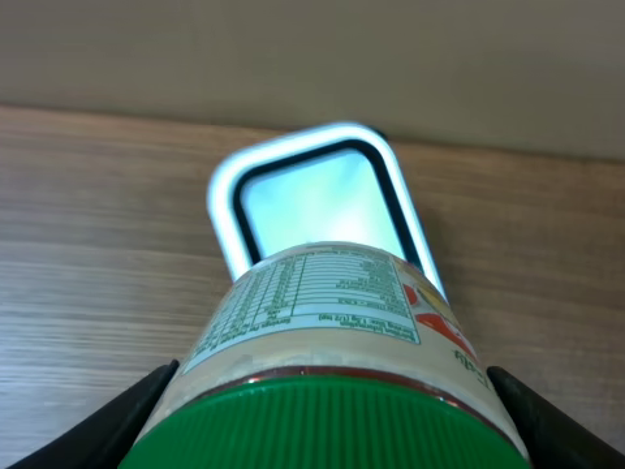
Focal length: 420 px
distance from camera to the spot at pixel <111, 345> (cm)?
Answer:
approximately 24.0 centimetres
How long would a straight line from the spot at pixel <616, 348> to the green-lidded jar at <336, 327> be (cm)?
Answer:
approximately 27.3 centimetres
Determine whether the green-lidded jar at <336, 327> or the spot at pixel <421, 112> is closer to the camera.
Answer:
the green-lidded jar at <336, 327>
Depth to the spot at pixel <555, 76>, please. Answer in cm.
Answer:
approximately 24.2 centimetres
The spot at pixel <111, 345> to the spot at pixel <421, 112>, how far (cm)?
Answer:
approximately 23.8 centimetres
Between the spot at pixel <538, 257> and the spot at pixel <305, 167>, which is nearer the lens?
Answer:
the spot at pixel <305, 167>
